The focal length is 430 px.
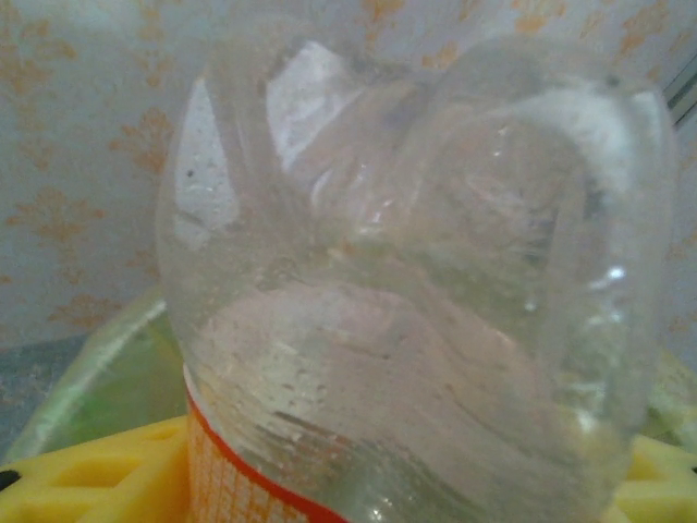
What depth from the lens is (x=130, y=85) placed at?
25.9cm

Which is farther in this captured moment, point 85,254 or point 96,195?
point 85,254

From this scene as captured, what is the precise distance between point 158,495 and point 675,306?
660 mm

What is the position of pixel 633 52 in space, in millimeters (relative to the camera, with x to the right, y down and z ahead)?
(290, -209, 424)

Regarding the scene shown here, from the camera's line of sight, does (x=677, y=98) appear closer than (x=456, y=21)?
No

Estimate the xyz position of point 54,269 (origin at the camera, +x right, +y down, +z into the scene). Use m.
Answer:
(-0.235, 0.006, 0.346)

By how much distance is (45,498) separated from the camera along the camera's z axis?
0.059 m

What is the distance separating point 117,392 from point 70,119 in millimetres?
198

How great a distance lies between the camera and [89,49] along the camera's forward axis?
0.773ft

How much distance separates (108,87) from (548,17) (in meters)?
0.336

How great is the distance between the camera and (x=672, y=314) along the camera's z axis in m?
0.549

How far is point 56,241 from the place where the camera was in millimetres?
326

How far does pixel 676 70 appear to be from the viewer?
1.561 feet

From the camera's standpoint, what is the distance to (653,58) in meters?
0.444

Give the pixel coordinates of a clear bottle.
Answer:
(414, 283)

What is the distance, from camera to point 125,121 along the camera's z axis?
27.5 cm

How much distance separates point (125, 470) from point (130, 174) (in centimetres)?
28.1
